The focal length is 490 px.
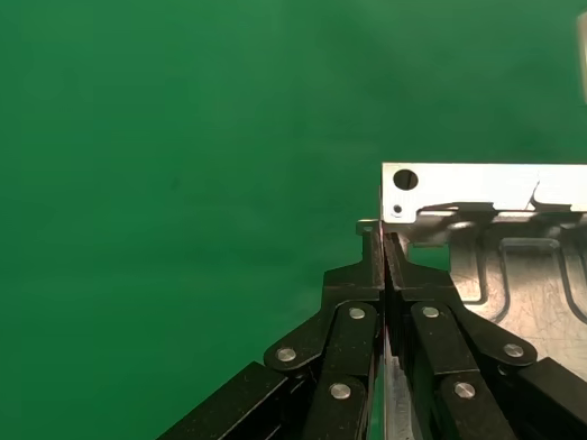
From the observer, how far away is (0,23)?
1.074ft

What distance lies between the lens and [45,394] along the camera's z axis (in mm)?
283

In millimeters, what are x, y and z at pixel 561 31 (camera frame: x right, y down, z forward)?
(198, -139, 344)

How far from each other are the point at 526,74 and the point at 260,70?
0.187 metres

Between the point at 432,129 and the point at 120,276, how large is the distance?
0.216 m

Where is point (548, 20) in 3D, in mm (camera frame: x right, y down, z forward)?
(187, -147, 345)

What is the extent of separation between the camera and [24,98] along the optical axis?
1.038ft

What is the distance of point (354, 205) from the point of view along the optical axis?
1.020 ft

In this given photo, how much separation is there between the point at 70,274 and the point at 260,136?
0.138 metres

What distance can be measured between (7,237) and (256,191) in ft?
0.467

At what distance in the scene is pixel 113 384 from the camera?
0.935ft

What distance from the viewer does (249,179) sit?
1.029ft

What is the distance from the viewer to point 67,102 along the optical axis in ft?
1.039

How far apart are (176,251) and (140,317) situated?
0.042 metres

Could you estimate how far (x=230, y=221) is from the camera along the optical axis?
0.307 meters

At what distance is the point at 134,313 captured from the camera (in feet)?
0.958

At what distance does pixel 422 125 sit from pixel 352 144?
50mm

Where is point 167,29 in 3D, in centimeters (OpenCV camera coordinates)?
(-7.8, -12.1, 33.0)
